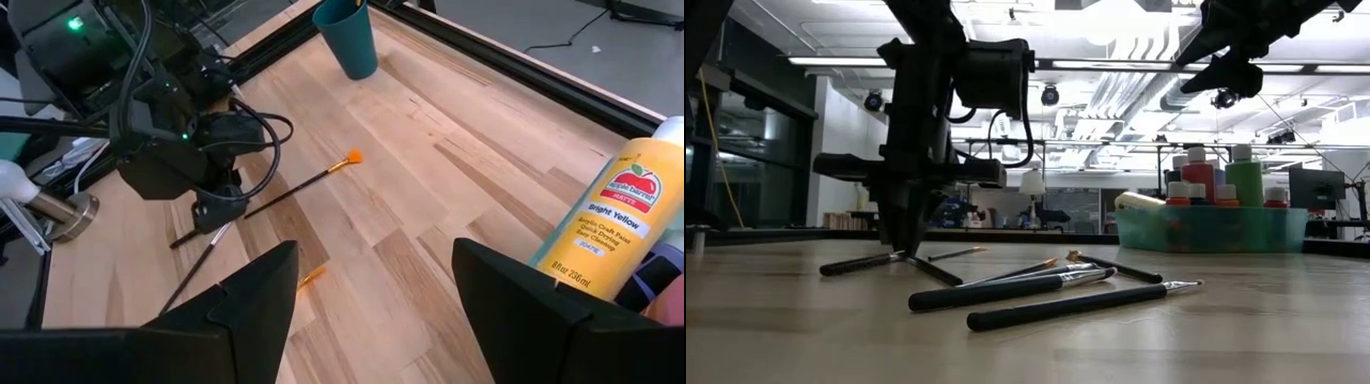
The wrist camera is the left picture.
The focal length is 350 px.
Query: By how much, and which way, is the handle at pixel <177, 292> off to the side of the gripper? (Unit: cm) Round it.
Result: Left: 23cm.
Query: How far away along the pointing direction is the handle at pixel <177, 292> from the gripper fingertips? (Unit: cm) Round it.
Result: About 27cm.
